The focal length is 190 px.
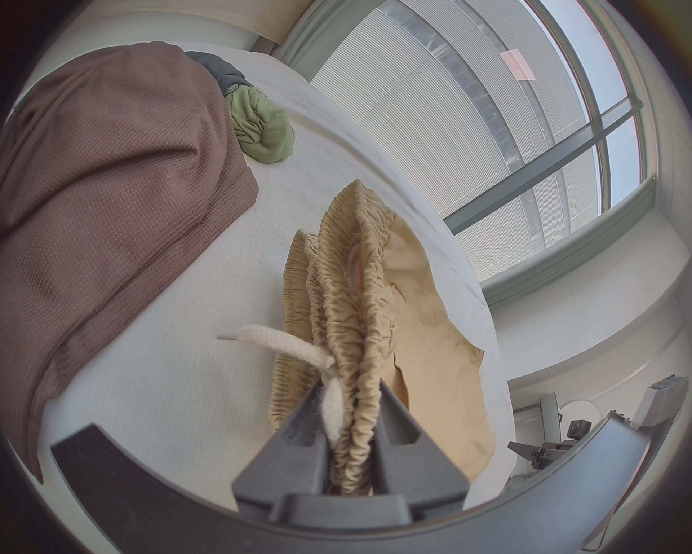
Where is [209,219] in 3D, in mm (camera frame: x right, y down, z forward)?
(-98, -41, 113)

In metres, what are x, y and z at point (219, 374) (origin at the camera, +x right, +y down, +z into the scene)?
(-0.073, 0.056, 0.088)

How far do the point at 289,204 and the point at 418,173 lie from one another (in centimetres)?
123.3

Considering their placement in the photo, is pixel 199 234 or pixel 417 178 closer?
pixel 199 234

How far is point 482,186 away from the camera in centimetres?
108.5

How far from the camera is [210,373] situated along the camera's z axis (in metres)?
0.09

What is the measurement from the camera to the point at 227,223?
129mm

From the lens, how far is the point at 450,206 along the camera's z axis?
1252 millimetres

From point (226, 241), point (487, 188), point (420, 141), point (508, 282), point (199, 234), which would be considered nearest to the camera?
point (199, 234)

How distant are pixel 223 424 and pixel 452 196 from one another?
1.55m

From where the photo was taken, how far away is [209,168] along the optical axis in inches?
4.24

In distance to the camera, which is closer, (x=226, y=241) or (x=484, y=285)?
(x=226, y=241)

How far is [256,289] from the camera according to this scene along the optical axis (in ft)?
0.42

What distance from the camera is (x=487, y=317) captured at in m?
0.85

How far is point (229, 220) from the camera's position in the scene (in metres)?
0.13

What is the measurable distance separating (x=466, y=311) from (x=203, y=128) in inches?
26.23

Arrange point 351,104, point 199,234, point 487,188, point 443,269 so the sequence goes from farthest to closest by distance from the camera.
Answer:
point 487,188
point 351,104
point 443,269
point 199,234

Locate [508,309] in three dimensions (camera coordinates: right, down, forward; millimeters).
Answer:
(1642, 325, 1519)

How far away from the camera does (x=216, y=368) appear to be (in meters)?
0.09

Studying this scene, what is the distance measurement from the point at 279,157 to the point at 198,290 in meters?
0.18

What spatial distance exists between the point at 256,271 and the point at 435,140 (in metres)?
1.30

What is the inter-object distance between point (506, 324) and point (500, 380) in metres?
1.35

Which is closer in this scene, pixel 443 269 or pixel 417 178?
pixel 443 269
